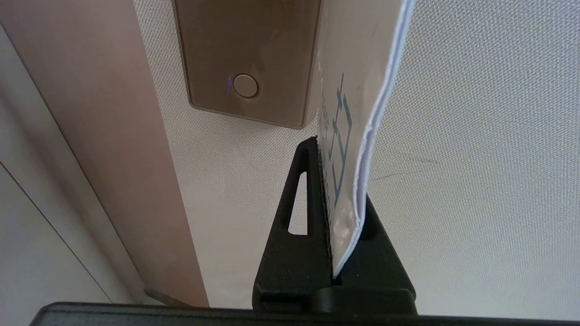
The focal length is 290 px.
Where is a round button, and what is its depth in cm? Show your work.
Position in the image: (245, 86)
Edge pixels: (245, 74), (245, 98)
Size in pixels = 98 − 74 = 24 px
True size ≈ 1.3 cm
Depth = focal length × true size ÷ size in pixels = 290 × 1.3 ÷ 24 = 15.7 cm
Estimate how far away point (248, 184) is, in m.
0.240
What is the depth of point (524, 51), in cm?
13.5
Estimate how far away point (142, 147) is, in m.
0.451
